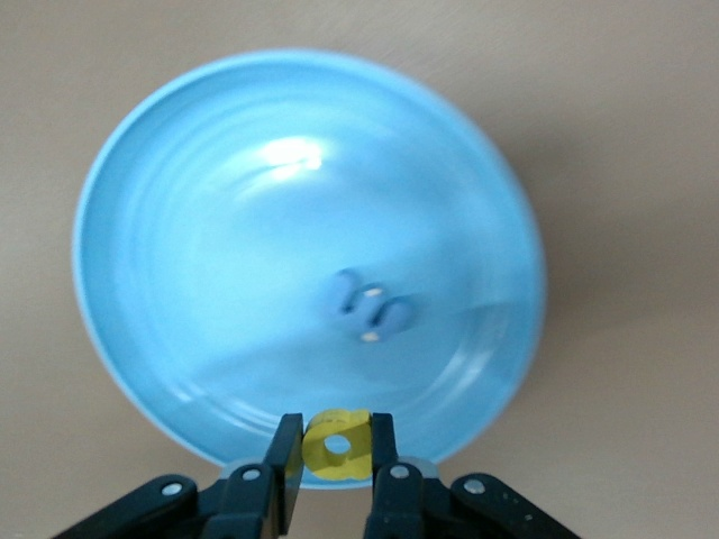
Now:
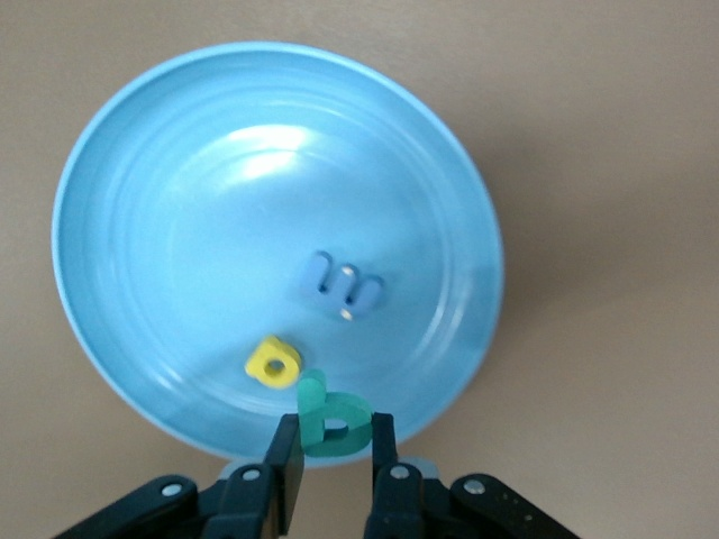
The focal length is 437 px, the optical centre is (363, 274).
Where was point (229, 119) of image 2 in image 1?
[256, 129]
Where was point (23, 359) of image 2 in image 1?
[45, 361]
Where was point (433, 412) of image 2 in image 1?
[456, 443]
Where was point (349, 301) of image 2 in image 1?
[375, 322]
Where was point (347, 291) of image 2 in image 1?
[373, 311]
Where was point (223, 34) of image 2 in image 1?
[253, 40]
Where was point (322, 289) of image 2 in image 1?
[347, 308]
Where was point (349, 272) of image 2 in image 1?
[375, 293]
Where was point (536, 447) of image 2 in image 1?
[566, 483]
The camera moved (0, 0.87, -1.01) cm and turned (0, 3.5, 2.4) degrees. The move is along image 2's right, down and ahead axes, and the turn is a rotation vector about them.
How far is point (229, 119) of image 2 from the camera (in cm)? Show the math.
Same point in image 1: (256, 129)
Lens distortion: small
Without the rotation = (256, 129) rotated by (0, -3.5, -2.4) degrees = (221, 132)
Parallax in y = 132 - 119 = 13 px
Pixels from centre = 132 - 274 = -142 px
Depth = (focal length * move down - pixels from centre * move ahead) / parallax = (437 * 0.87 - (-142) * (-1.01)) / 13 = (380.19 - 143.42) / 13 = 236.77 / 13 = 18.2 cm
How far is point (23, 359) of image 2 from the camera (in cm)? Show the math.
Same point in image 1: (45, 361)
Lens distortion: small
Without the rotation = (45, 361) rotated by (0, -3.5, -2.4) degrees = (6, 380)
Parallax in y = 380 - 359 = 21 px
Pixels from centre = 380 - 274 = 106 px
Depth = (focal length * move down - pixels from centre * move ahead) / parallax = (437 * 0.87 - 106 * (-1.01)) / 21 = (380.19 - (-107.06)) / 21 = 487.25 / 21 = 23.2 cm
